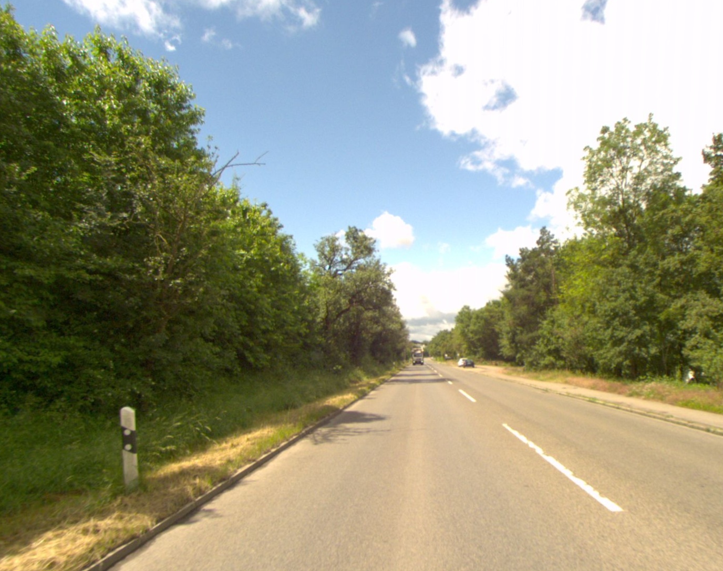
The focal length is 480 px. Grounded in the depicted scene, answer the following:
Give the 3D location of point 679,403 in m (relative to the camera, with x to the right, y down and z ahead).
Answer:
(10.11, 3.65, 13.65)

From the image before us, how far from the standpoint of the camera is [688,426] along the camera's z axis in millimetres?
10022

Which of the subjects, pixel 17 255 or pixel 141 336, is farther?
pixel 141 336

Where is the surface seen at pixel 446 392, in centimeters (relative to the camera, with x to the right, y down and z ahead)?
(394, 481, 2082)

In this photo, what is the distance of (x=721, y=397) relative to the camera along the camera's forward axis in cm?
1211

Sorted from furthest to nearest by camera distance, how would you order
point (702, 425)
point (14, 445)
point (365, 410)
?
point (365, 410) → point (702, 425) → point (14, 445)

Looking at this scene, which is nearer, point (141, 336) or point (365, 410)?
point (141, 336)

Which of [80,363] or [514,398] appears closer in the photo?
[80,363]

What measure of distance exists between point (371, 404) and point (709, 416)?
10.6m

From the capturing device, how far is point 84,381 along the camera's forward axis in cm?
949

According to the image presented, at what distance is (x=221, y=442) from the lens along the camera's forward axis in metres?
9.97

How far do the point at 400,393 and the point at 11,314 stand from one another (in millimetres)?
15594

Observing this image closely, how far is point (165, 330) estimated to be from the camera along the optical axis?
11.7 metres

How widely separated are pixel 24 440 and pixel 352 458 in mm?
4865

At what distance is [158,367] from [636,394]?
16.0 meters

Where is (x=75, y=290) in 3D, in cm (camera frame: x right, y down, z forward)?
(-549, 19, 1023)

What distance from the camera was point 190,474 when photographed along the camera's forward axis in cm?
664

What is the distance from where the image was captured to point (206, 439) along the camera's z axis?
970 cm

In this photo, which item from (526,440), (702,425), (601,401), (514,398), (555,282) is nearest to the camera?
(526,440)

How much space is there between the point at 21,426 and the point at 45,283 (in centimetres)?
242

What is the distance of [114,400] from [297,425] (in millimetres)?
3536

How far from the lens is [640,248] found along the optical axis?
25.9 metres

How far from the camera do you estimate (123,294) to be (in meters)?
10.6
